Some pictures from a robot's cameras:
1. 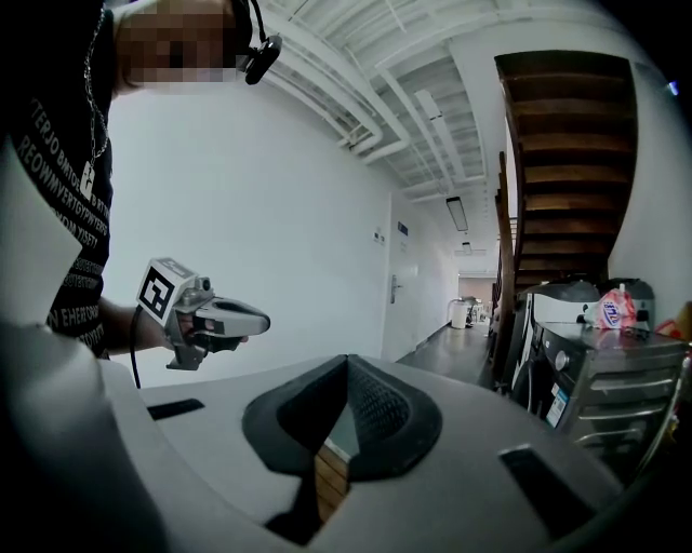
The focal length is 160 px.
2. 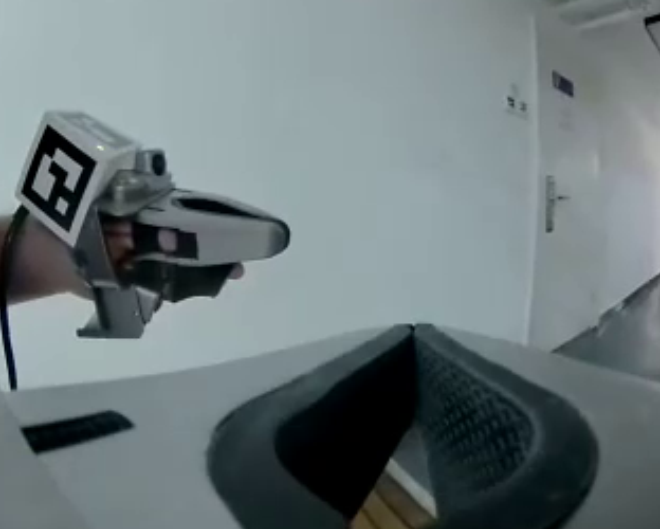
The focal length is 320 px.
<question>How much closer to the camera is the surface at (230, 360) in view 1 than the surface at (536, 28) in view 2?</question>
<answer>0.57 metres</answer>
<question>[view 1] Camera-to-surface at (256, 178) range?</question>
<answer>about 0.79 metres</answer>
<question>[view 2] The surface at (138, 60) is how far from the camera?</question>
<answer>about 0.75 metres</answer>
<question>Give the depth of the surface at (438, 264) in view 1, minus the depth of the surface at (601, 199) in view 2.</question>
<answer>1.52 metres</answer>
